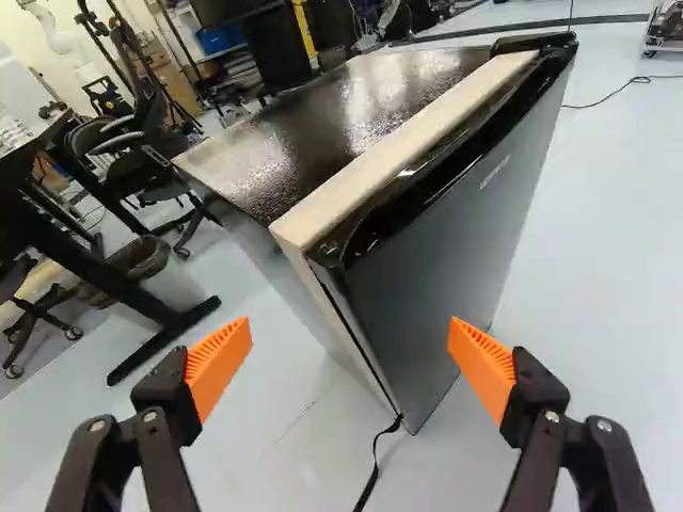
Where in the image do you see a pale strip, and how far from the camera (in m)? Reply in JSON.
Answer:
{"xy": [395, 149], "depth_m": 0.251}

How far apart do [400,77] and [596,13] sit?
4691mm

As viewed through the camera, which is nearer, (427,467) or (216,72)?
(427,467)

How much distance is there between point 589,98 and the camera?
172.1 centimetres

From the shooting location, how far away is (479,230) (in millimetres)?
347

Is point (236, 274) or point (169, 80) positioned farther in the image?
point (169, 80)

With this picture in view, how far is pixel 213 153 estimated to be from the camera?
0.380 m

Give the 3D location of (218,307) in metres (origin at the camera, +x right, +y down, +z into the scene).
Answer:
(-0.668, 0.207, 1.267)

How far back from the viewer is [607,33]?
2.438 m

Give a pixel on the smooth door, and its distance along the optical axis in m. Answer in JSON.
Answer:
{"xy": [438, 256], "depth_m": 0.284}

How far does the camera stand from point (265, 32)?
3.016 meters

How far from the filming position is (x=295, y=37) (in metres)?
3.099

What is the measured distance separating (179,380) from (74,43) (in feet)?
10.630

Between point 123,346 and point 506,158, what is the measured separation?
5.625ft

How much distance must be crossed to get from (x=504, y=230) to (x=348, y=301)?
0.368 m

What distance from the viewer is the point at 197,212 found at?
1721 mm

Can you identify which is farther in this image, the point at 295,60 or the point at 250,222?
the point at 295,60

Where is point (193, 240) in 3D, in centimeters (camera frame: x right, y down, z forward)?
(-107.9, -17.5, 172.9)

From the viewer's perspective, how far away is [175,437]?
0.324 feet
